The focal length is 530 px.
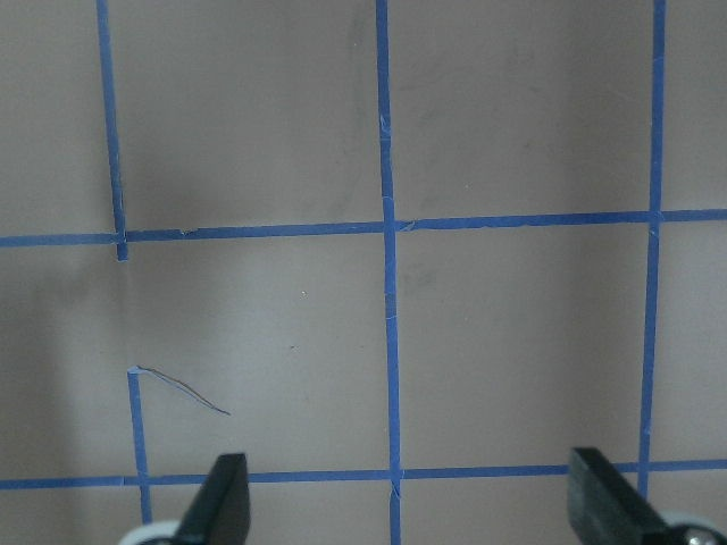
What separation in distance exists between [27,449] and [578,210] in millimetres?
572

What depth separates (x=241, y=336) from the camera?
1.616 ft

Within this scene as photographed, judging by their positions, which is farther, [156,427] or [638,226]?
[156,427]

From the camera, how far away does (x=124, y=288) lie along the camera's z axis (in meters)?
0.49

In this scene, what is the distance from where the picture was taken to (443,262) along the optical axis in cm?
48.1

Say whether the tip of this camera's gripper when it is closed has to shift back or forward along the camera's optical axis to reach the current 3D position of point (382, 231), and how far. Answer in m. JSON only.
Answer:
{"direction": "forward", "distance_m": 0.318}

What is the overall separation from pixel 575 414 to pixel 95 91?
530mm

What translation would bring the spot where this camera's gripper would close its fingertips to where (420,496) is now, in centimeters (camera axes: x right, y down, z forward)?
(3.9, 16.2, 35.2)

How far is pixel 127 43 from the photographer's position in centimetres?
45.9

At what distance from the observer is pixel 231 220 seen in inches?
18.83

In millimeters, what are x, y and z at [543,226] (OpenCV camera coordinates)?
(157, -39, 475)

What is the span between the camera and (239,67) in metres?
0.46

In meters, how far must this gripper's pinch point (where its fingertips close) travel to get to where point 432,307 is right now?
0.33

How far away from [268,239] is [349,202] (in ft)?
0.27

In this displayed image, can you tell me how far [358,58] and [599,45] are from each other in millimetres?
209

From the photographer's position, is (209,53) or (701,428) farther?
(701,428)

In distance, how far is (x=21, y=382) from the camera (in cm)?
50.1

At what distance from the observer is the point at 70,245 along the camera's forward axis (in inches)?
19.04

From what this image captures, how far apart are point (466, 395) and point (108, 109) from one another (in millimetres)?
418

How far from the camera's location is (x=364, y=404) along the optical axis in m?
0.50

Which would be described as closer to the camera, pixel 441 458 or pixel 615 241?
pixel 615 241

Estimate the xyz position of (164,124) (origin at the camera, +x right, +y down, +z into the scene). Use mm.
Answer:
(-184, -129, 468)

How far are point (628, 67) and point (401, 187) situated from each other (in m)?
0.22

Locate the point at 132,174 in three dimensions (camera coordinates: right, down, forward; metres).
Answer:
(-0.215, -0.086, 0.474)

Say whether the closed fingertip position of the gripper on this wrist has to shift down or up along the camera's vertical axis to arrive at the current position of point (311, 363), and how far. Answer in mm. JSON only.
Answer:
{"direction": "down", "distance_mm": 29}
